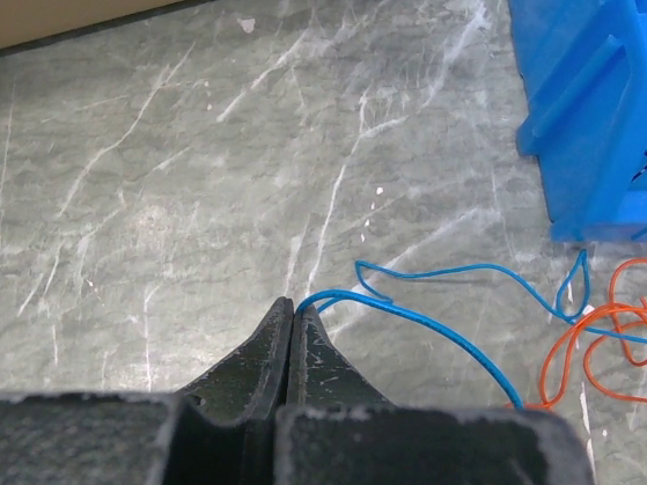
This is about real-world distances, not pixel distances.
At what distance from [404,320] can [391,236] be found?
0.046 m

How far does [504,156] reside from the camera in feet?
0.948

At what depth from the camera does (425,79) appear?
0.303 m

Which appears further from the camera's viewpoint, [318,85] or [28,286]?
[318,85]

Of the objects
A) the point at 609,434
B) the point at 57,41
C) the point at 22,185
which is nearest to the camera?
the point at 609,434

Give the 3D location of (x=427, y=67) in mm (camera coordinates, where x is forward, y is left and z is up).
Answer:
(306, -63, 106)

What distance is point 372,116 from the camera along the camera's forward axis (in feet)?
0.968

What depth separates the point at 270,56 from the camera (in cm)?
30.6

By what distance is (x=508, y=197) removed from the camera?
28.1 centimetres

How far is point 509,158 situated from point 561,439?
10.98 inches

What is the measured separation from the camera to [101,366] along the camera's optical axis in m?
0.249

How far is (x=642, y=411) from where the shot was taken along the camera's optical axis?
0.814 ft

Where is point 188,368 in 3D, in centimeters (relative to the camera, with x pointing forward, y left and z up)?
(25.0, 6.8, -6.4)

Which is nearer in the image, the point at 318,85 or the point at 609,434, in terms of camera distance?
the point at 609,434

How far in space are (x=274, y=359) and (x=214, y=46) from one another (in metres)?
0.261

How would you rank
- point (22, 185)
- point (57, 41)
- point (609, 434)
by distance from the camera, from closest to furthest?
point (609, 434)
point (22, 185)
point (57, 41)

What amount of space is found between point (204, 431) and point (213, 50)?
30.2 centimetres

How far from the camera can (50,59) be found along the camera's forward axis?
0.991 feet

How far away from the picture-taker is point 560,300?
0.265 m

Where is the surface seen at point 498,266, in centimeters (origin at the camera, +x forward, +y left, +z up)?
(26.9, -9.4, -1.3)

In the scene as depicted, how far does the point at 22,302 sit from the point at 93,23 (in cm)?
16.9

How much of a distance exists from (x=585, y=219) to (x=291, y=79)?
180 mm
